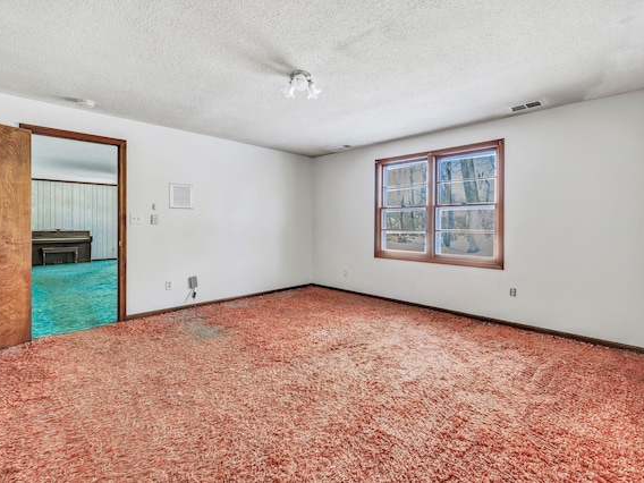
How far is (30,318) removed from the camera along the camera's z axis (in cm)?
321

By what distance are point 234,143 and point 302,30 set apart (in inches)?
126

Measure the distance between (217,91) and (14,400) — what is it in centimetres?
283

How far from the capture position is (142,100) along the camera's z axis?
3.33 metres

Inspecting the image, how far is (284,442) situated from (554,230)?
3408mm

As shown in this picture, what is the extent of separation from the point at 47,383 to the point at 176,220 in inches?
96.7

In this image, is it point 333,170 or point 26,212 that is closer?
point 26,212

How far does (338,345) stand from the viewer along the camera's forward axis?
3154mm

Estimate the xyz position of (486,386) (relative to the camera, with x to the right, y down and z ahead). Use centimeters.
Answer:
(120, 105, 231)

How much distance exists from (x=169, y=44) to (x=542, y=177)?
3.77m

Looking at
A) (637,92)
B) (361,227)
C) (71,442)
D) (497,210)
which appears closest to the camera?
(71,442)

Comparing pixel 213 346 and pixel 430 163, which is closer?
pixel 213 346

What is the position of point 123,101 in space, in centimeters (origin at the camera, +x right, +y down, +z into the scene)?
(-206, -145, 337)

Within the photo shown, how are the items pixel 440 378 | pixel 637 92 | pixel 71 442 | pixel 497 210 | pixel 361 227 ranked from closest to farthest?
pixel 71 442 < pixel 440 378 < pixel 637 92 < pixel 497 210 < pixel 361 227

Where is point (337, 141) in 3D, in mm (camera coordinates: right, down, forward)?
(237, -1532, 4895)

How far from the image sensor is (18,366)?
2.66m

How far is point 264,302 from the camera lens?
16.2ft

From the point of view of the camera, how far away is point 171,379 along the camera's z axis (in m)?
2.45

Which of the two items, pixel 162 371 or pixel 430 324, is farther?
pixel 430 324

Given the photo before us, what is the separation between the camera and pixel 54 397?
2.18 meters

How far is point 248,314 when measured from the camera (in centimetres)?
424

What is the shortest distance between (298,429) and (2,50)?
10.9ft

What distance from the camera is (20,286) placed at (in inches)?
124
